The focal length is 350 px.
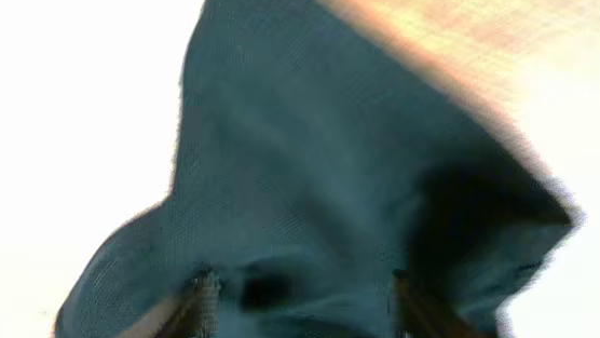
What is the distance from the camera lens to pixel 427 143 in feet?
0.449

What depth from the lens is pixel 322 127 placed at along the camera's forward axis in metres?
0.132

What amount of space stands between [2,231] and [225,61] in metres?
0.100

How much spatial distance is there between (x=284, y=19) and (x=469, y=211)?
10.5 cm

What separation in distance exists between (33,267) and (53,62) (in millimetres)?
74

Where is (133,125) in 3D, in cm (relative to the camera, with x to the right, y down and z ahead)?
(-5.9, -1.5, 12.5)

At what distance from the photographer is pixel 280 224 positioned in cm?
13.9

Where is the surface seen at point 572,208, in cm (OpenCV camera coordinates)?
(11.8, 1.7, 14.7)

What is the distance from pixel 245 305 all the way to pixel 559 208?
0.455 feet

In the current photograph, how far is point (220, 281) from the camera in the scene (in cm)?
14.1

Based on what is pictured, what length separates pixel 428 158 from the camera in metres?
0.138

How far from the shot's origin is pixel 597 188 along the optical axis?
0.148 meters

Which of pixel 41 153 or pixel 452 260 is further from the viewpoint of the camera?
pixel 452 260

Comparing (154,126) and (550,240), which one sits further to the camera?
(550,240)

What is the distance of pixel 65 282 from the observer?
5.18 inches

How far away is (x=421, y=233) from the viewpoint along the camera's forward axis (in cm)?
14.4

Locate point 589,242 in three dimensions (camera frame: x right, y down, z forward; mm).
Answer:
(129, 33, 153)

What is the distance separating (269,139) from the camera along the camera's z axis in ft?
0.429

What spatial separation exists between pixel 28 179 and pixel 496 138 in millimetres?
177

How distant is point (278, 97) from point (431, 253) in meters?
0.089
